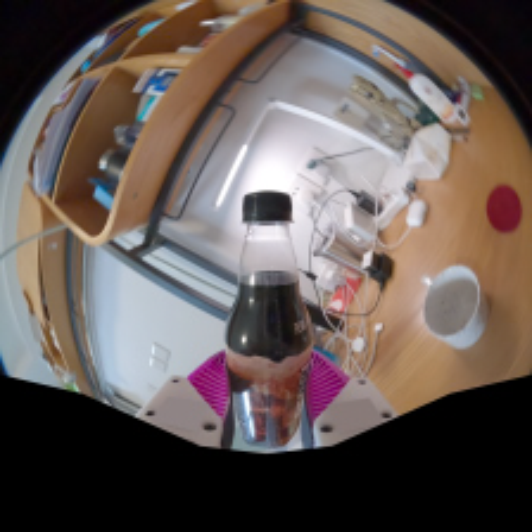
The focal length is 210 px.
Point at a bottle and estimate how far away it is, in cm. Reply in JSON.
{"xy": [269, 328], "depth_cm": 9.7}
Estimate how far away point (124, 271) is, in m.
0.674
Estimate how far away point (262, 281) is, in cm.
10.0
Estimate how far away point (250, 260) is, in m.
0.103
